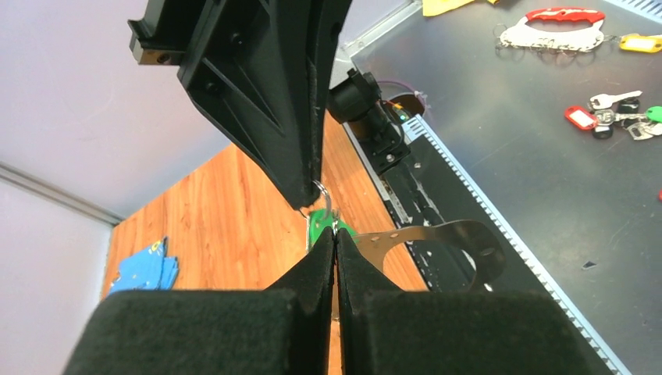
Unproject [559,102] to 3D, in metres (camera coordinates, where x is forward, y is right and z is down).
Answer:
(0.487, 0.325, -0.129)

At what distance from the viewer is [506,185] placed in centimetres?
46.5

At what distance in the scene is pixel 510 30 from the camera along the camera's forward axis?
591mm

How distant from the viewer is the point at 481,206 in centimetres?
46.7

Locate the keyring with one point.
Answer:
(461, 228)

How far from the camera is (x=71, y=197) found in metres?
0.89

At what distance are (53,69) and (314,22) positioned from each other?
0.81 meters

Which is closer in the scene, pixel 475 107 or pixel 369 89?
pixel 369 89

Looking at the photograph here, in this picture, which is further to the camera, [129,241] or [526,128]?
[129,241]

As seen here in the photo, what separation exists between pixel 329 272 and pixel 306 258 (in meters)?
0.01

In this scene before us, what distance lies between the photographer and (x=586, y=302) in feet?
1.18

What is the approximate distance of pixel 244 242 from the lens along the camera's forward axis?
65.8 centimetres

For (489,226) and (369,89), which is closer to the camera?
(489,226)

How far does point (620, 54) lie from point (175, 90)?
840 mm

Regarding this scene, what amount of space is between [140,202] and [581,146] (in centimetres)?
104.3

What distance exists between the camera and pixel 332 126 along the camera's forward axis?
0.70 meters

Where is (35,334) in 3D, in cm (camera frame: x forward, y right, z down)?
(67.3, -60.8, 29.0)

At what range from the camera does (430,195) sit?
0.51m
